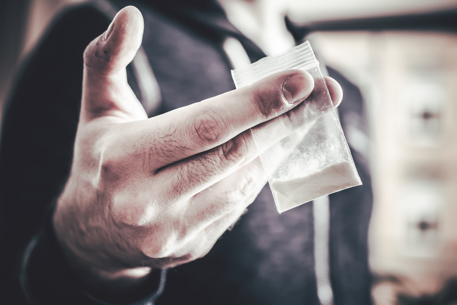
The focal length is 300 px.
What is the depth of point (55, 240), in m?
0.17
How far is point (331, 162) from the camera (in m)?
0.12
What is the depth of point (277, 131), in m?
0.12
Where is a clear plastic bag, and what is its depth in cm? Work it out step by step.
Pixel: (304, 138)
Edge pixels: (281, 53), (316, 197)
Size in pixels = √((316 − 281)² + (197 − 53)²) = 148 px
True size ≈ 6.0 cm
Distance from the camera = focal length × true size / size in pixels = 300 × 6.0 / 148 = 12.2 cm
